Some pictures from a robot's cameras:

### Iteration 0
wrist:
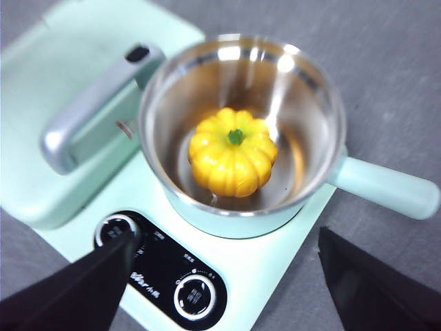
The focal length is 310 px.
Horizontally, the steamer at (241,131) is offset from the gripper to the right.

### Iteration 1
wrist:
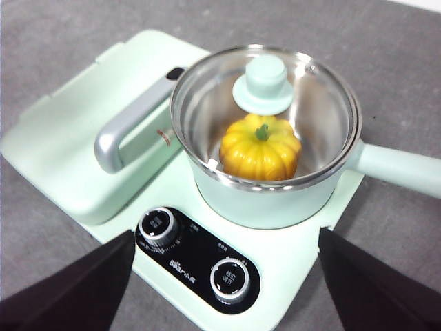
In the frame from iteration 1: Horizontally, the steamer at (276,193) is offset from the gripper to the right.
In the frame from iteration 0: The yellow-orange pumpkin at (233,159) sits 13.9 centimetres from the gripper's fingertips.
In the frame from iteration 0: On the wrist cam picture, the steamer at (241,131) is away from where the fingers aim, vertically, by 0.4 centimetres up.
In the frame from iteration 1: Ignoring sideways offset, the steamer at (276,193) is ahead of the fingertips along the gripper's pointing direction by 10.5 centimetres.
